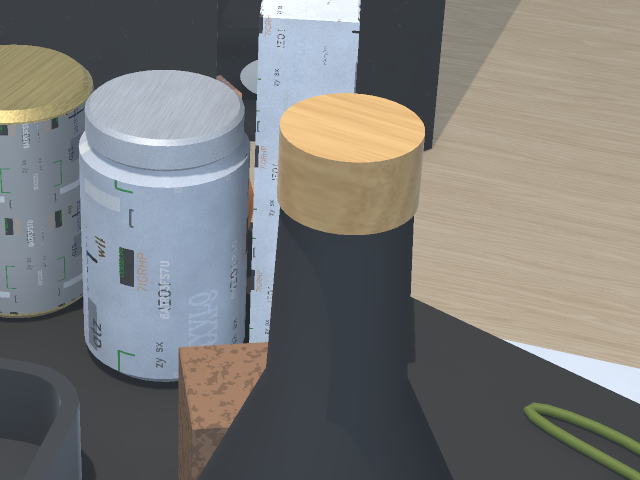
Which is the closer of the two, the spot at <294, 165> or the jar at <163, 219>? The spot at <294, 165> is nearer the lens.
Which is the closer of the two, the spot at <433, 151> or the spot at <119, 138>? The spot at <119, 138> is nearer the lens.
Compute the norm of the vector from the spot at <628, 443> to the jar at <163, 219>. Straight line: 223 mm.
